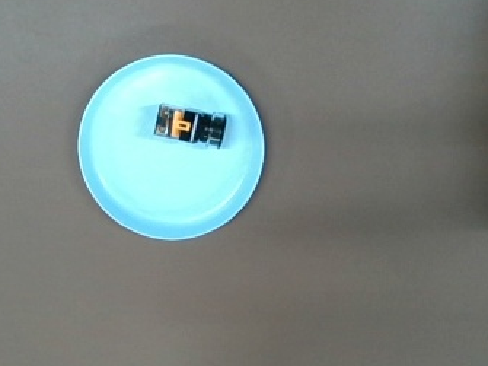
Width-wise, the light blue plate near <168, 190> comes in at 0.18 m.
